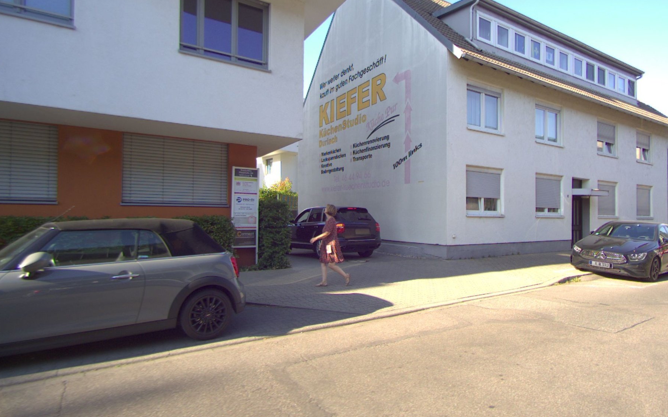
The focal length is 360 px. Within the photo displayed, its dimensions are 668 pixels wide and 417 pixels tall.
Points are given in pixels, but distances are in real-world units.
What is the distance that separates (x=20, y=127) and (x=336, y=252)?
22.2 ft

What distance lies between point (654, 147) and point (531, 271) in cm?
1672

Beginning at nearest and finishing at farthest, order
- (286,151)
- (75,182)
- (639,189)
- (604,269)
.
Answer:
(75,182) < (604,269) < (639,189) < (286,151)

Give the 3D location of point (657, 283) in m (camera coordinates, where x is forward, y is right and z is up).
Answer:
(7.86, 7.14, -1.59)

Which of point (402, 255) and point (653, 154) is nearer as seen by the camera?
point (402, 255)

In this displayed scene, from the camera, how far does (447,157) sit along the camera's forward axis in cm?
1139

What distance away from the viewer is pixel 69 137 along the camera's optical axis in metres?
7.77

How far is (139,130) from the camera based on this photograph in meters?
8.53

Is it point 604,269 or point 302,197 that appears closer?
point 604,269

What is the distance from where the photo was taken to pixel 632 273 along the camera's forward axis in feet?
30.1

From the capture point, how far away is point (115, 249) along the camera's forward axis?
4164mm

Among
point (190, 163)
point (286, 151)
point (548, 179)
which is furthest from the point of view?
point (286, 151)

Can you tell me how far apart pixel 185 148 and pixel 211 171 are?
0.79 m

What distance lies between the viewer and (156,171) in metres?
8.69

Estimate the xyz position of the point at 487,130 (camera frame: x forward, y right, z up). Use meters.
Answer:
(12.37, 5.27, 2.58)

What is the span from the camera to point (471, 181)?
12167 millimetres

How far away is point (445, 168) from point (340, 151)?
6.51m

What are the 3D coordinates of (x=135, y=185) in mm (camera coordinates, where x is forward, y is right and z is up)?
(8456, -4531, 498)

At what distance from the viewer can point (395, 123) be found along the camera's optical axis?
13.4 m

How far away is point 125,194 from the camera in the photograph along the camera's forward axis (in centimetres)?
825

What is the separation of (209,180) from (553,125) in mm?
13801

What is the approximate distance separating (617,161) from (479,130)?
10047mm

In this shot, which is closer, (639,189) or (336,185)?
(336,185)
